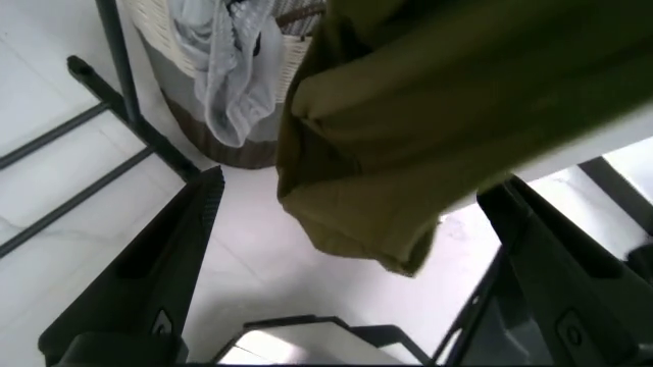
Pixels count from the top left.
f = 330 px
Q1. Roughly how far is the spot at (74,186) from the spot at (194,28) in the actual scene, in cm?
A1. Roughly 53.1 cm

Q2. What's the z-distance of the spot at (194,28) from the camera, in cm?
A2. Roughly 36.2 cm

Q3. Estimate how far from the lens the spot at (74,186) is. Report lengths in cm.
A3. Roughly 68.1 cm

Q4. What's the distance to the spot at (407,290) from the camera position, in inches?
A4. Roughly 35.5 in

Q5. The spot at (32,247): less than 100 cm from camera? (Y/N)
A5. Y

